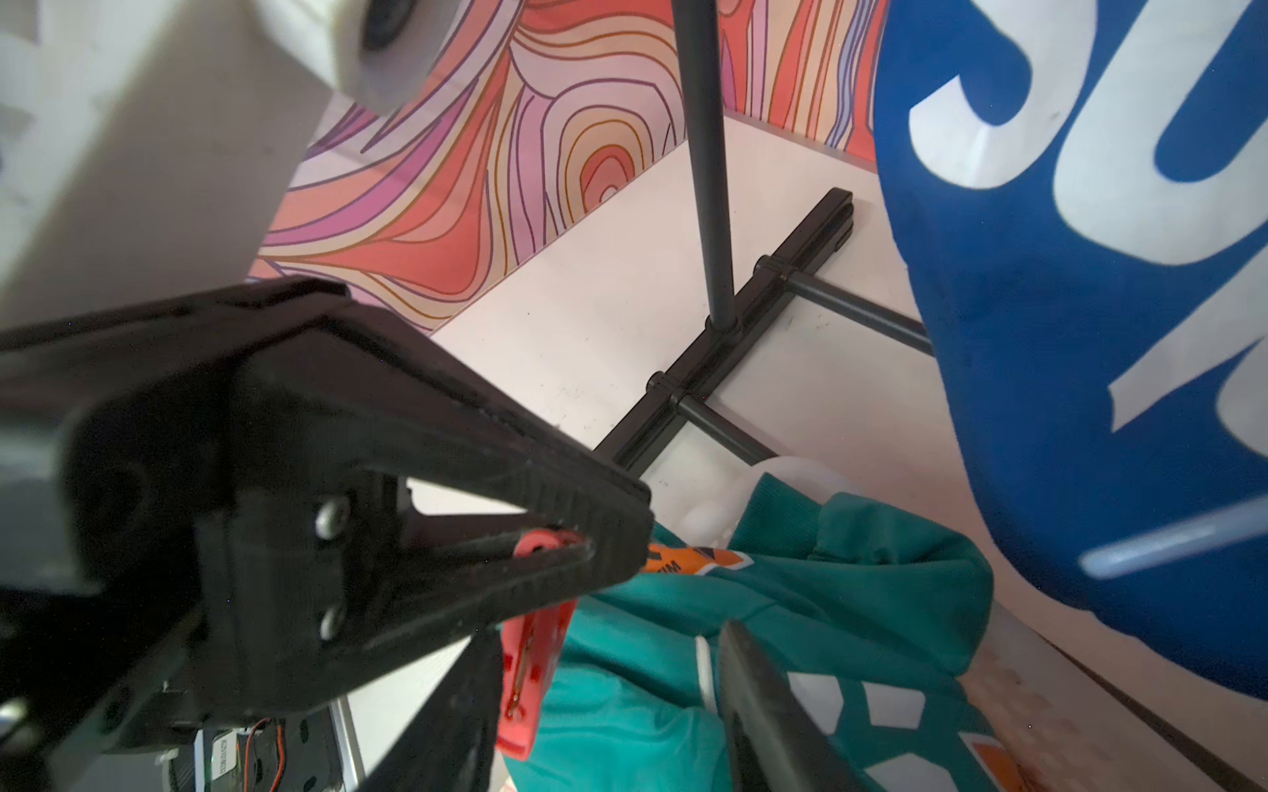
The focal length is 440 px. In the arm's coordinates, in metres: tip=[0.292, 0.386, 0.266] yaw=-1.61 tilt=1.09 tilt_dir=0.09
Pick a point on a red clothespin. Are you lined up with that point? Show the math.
Red clothespin: at (543, 644)
Spot straight below the gripper: (674, 688)
Gap right in the picture ~ -0.021 m
Gap up in the picture ~ 0.003 m
Picture right, in the arm's axes = (cos(yaw), sin(yaw)) = (cos(-1.61), sin(-1.61)) = (-0.039, -0.999)
Picture up, in the arm's axes = (-sin(yaw), cos(yaw)) = (0.999, -0.039)
Move = gap right * picture right + gap up * picture up = -0.021 * (-0.039, -0.999) + 0.003 * (0.999, -0.039) = (0.004, 0.021) m
New position = tip + move = (0.292, 0.386) + (0.004, 0.021) = (0.296, 0.407) m
Length of the move = sqrt(0.004**2 + 0.021**2) = 0.021 m
Lined up (within 0.02 m)? 0.021 >= 0.02, so no
